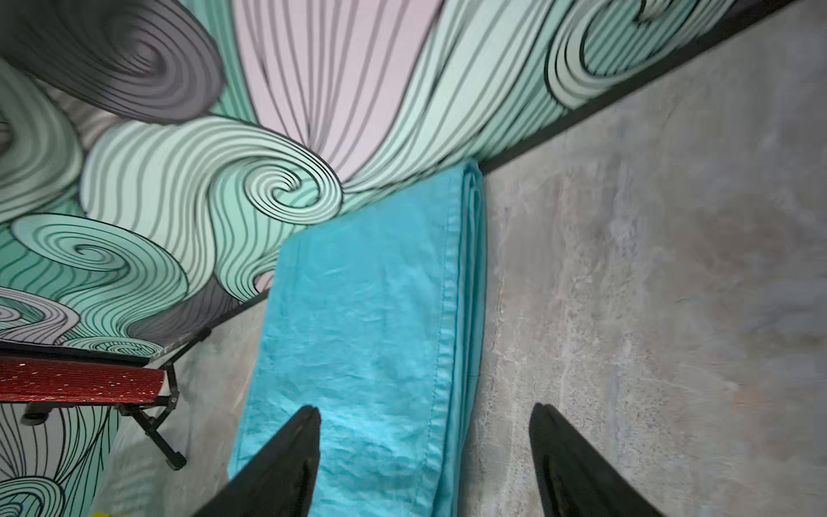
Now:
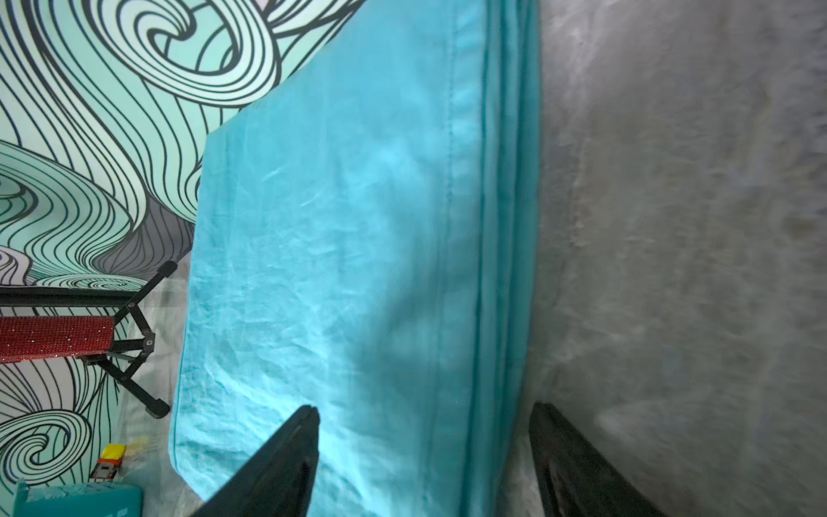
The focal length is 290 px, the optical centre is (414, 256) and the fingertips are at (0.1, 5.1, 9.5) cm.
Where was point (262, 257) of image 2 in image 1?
[322, 323]
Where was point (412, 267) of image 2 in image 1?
[424, 328]
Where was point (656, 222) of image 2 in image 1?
[530, 311]
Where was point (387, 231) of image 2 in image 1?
[411, 309]
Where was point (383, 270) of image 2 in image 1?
[408, 329]
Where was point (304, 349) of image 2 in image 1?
[355, 377]
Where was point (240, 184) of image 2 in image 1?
[306, 275]
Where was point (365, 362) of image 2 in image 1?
[397, 379]
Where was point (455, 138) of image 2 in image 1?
[446, 270]
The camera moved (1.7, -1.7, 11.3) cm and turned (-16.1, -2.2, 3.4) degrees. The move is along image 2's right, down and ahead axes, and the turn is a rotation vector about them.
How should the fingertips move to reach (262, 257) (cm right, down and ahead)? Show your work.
Same point in image 1: (322, 323)
Lens distortion: small
With the camera's turn undone = (322, 323) rotated by (16.1, 2.2, -3.4) degrees = (338, 245)
Disparity in x = 338 - 262 = 76 px
Pixels from centre = 338 - 414 = -76 px
Depth = (focal length × move right - pixels from centre × move ahead) / disparity = (290 × 1.7 - (-76) × 11.3) / 76 = (493 - (-858.8)) / 76 = 1351.8 / 76 = 17.8 cm
Right of the camera = (x - centre x) × depth / focal length = (262 - 414) × 17.8 / 290 = -9.3 cm
Down from the camera = (y - centre y) × depth / focal length = (257 - 256) × 17.8 / 290 = 0.1 cm
Offset = (right, down, depth) - fingertips = (-9.3, 0.1, 17.8) - (0.1, 5.1, 9.5) = (-9.4, -5.0, 8.3) cm
If I closed now, would that point be between the fingertips? no
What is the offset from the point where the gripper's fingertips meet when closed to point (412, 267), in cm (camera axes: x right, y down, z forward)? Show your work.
Same point in image 1: (424, 328)
Lens distortion: small, but non-square pixels can throw off triangulation
Depth ≈ 10.3 cm
Right of the camera = (x - centre x) × depth / focal length = (412 - 414) × 10.3 / 290 = -0.1 cm
Down from the camera = (y - centre y) × depth / focal length = (267 - 256) × 10.3 / 290 = 0.4 cm
Offset = (right, down, depth) - fingertips = (-0.1, 0.4, 10.3) - (0.1, 5.1, 9.5) = (-0.2, -4.7, 0.8) cm
If I closed now, would that point be between the fingertips? no
